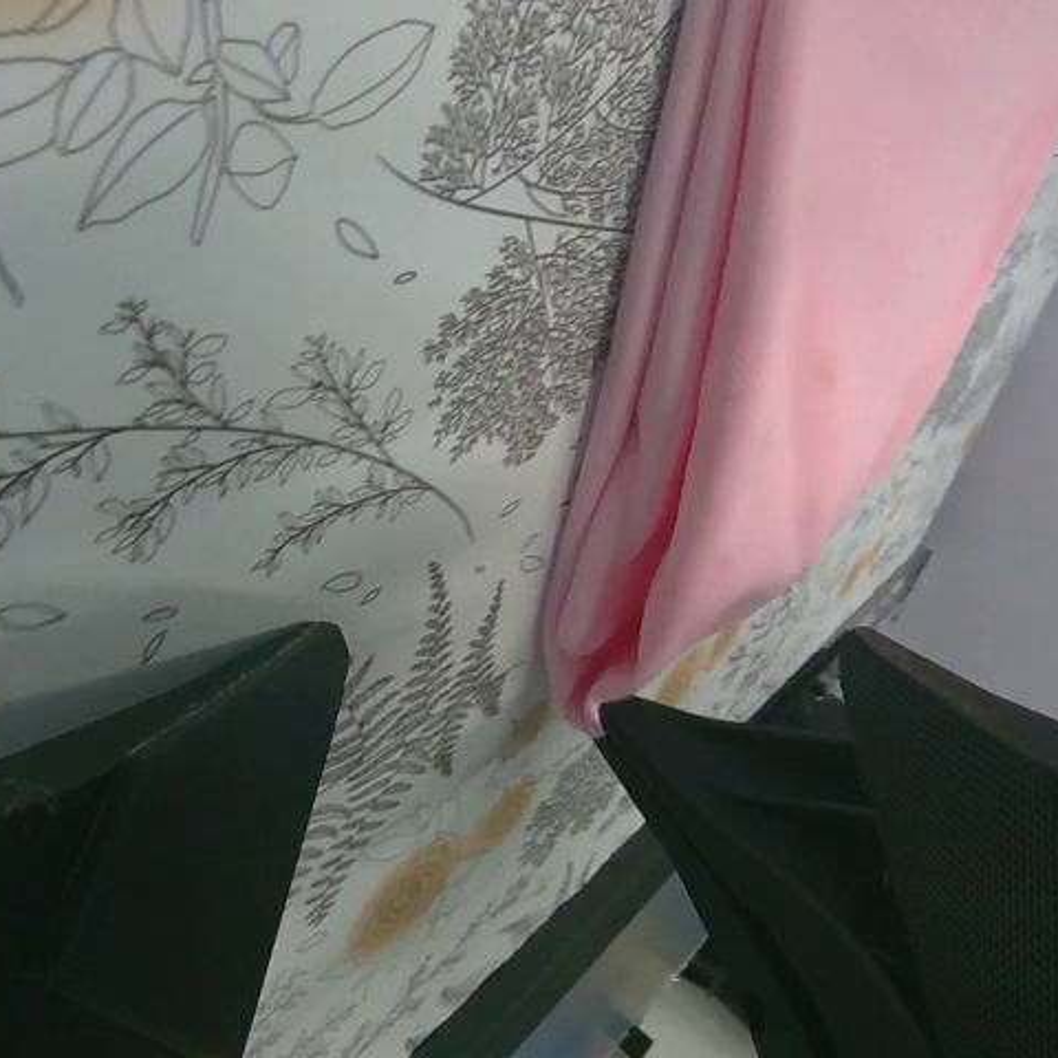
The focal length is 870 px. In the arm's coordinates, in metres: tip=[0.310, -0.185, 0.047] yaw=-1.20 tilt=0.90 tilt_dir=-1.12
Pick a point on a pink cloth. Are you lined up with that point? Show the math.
Pink cloth: at (851, 155)
Spot straight below the gripper: (435, 544)
Offset right in the picture ≈ 0.109 m
Offset up in the picture ≈ 0.043 m
Picture right, in the arm's axes = (cos(yaw), sin(yaw)) = (cos(-1.20), sin(-1.20)) = (0.362, -0.932)
Picture up, in the arm's axes = (-sin(yaw), cos(yaw)) = (0.932, 0.362)
Move = offset right * picture right + offset up * picture up = 0.109 * (0.362, -0.932) + 0.043 * (0.932, 0.362) = (0.080, -0.086) m
Target = tip + move = (0.310, -0.185) + (0.080, -0.086) = (0.390, -0.271) m
Length of the move = sqrt(0.080^2 + (-0.086)^2) = 0.117 m
Lined up (within 0.02 m)? 0.117 >= 0.02, so no
